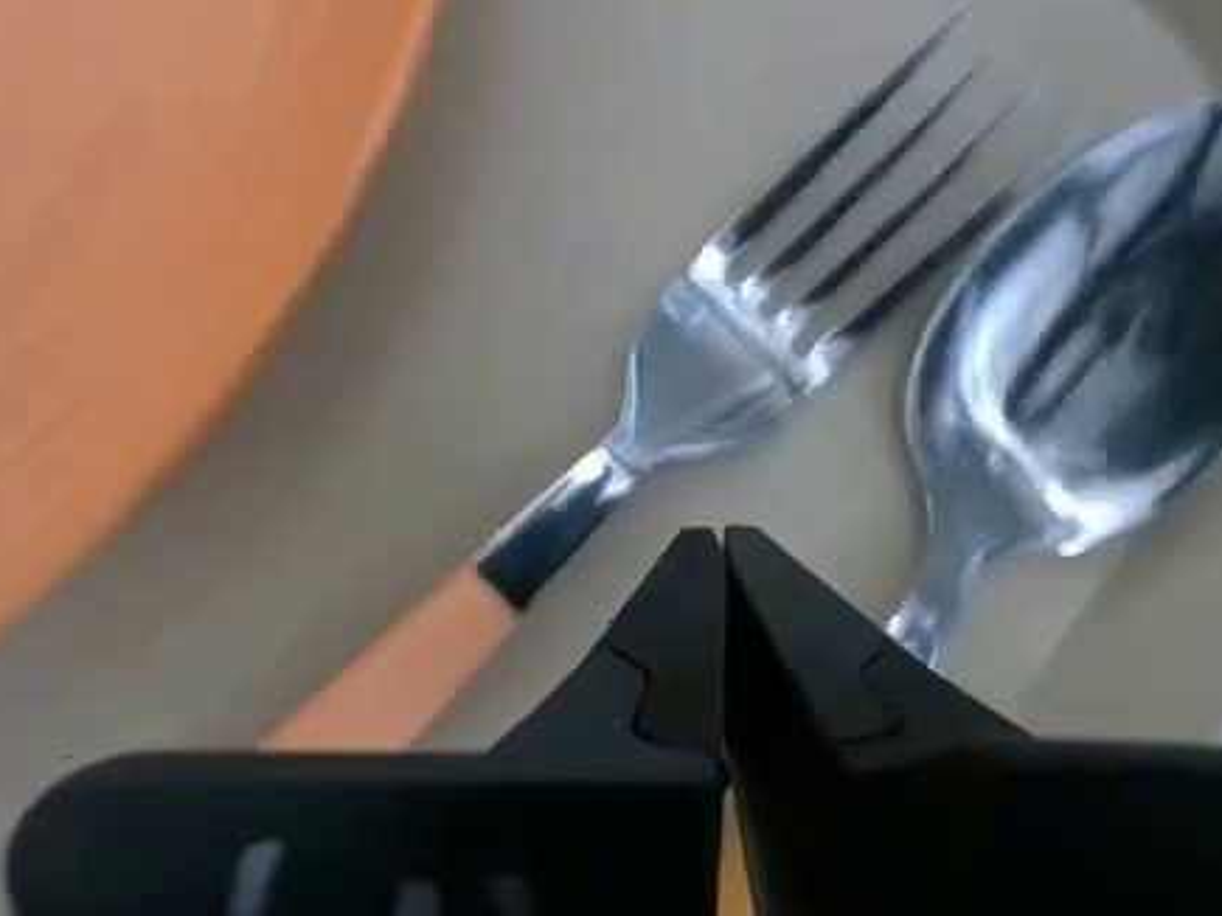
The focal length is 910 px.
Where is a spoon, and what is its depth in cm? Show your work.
Pixel: (1122, 316)
Endpoints: (973, 260), (1193, 481)
Apparent size = √((1193 - 973)² + (481 - 260)²) = 312 px
True size ≈ 4.1 cm
Distance from the camera = focal length × true size / apparent size = 910 × 4.1 / 312 = 12.0 cm
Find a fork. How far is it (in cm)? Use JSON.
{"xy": [728, 366], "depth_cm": 12.2}
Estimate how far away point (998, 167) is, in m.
0.122
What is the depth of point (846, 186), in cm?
12.4
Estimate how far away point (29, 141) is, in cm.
11.8
